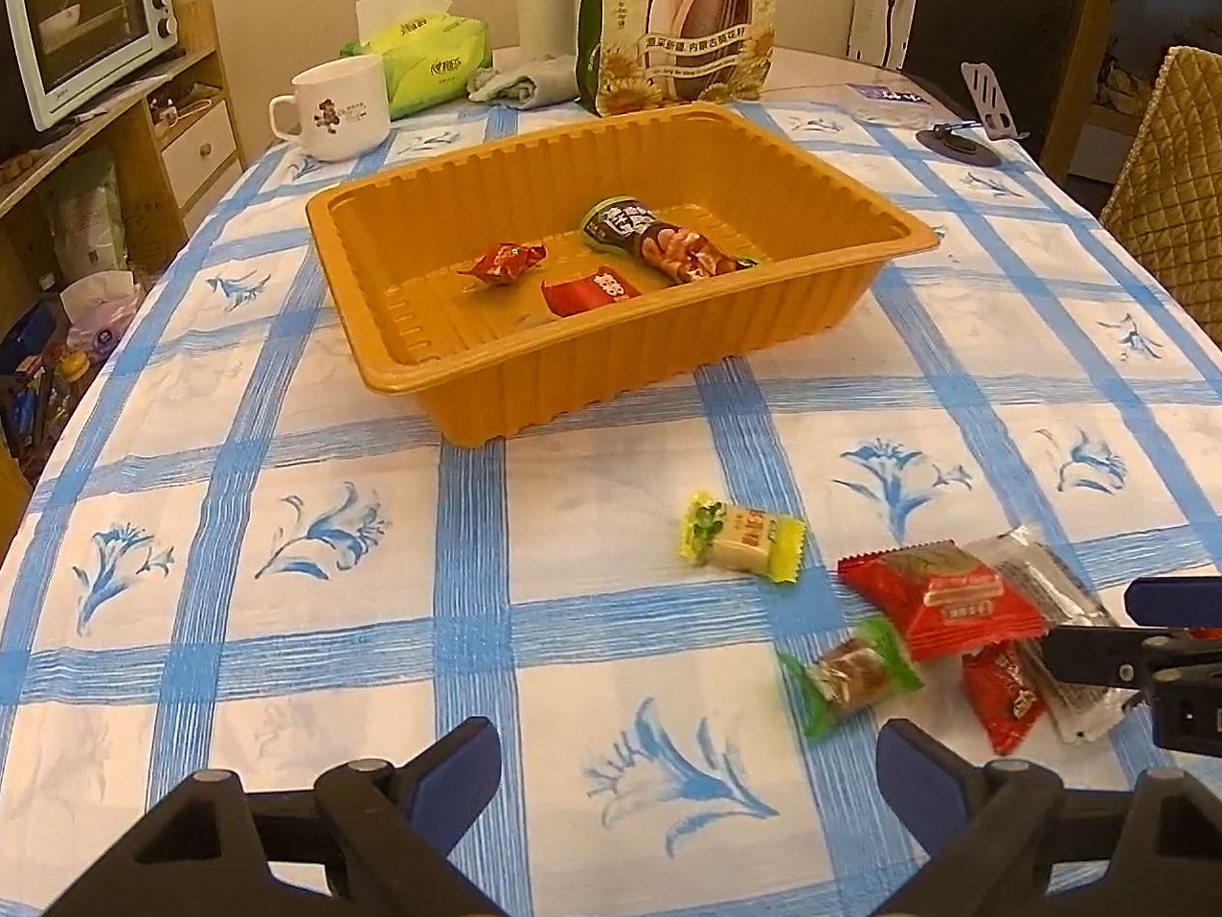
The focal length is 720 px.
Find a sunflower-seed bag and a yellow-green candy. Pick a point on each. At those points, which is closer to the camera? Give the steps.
Sunflower-seed bag: at (678, 27), depth: about 50.6 cm
Yellow-green candy: at (743, 539), depth: about 26.1 cm
Depths: 26.1 < 50.6
Closer to the camera: yellow-green candy
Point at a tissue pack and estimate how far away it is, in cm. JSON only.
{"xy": [419, 50], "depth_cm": 53.5}
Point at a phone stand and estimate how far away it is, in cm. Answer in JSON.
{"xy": [992, 118], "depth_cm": 53.4}
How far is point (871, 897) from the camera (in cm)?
19.7
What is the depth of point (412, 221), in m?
0.358
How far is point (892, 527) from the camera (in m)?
0.285
